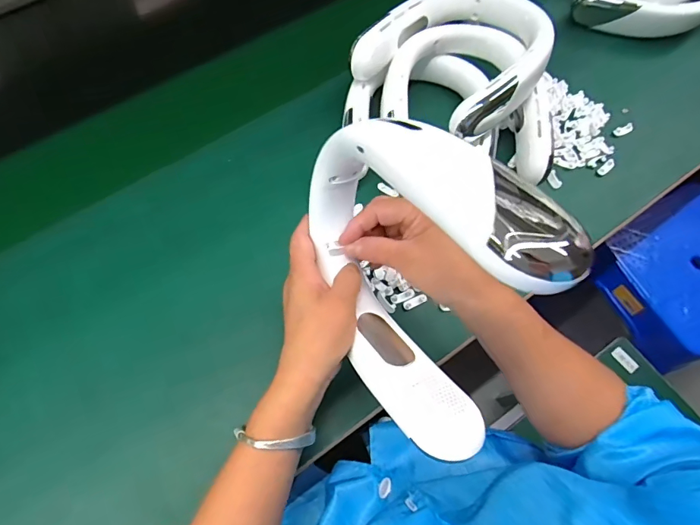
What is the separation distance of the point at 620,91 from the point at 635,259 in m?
0.344

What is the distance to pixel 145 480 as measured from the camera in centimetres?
40.6

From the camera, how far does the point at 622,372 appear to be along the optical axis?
0.749m

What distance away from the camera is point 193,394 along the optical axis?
0.449m

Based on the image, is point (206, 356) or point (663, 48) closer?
point (206, 356)

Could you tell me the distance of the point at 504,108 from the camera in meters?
0.477

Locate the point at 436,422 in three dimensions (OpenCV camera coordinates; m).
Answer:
(0.058, 0.109, 0.294)

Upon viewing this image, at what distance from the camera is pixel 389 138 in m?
0.241

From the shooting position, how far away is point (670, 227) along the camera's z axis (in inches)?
34.71

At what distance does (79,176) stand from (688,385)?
1.788 m

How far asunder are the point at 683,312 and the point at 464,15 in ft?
2.283

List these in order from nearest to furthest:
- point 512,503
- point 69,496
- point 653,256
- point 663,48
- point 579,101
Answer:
point 512,503, point 69,496, point 579,101, point 663,48, point 653,256

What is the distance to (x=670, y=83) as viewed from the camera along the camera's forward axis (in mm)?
671

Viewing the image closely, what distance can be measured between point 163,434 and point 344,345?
23.7cm

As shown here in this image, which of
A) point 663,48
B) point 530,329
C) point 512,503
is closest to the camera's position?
point 512,503

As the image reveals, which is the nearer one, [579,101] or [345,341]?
[345,341]

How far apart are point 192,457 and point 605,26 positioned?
0.803 meters

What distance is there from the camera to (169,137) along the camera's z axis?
64.6cm

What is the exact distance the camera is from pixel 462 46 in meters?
0.547

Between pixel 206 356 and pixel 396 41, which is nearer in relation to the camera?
pixel 206 356

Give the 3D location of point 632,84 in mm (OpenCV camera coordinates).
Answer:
(442, -280, 700)

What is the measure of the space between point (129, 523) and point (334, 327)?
0.282 meters

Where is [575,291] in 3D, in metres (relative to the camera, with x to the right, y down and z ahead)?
(0.536, 0.070, 1.054)
